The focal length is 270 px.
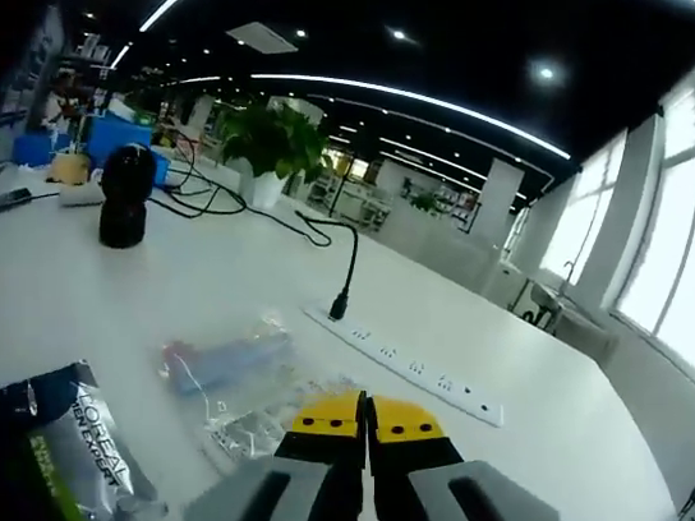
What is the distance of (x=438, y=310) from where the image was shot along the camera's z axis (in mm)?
521

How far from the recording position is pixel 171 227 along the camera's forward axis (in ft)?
1.339

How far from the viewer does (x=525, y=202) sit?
15.952 feet

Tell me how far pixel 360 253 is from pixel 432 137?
4855 millimetres

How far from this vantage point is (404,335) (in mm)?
384

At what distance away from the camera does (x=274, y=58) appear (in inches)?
148.41

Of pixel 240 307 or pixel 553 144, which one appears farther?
pixel 553 144

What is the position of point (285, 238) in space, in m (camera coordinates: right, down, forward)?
(-0.140, -0.050, 0.596)

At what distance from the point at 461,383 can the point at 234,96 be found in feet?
21.372

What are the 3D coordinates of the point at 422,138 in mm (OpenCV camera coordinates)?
(1394, -2376, 4715)

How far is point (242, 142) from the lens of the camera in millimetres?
663

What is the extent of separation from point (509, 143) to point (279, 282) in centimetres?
480.6

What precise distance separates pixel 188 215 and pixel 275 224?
23.1 centimetres

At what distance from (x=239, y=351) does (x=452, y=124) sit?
4.979m

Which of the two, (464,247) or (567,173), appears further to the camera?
(567,173)

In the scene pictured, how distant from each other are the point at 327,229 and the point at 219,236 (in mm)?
405

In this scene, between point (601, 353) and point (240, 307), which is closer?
point (240, 307)

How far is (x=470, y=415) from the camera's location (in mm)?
247

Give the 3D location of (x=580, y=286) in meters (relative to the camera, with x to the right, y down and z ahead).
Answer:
(1.981, 0.223, 1.673)

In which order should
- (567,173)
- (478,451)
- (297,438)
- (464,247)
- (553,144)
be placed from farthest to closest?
(567,173)
(553,144)
(464,247)
(478,451)
(297,438)

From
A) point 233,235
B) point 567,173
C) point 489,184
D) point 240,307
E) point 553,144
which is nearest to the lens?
point 240,307

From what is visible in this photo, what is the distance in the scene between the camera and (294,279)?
427 mm

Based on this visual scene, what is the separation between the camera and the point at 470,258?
884 millimetres
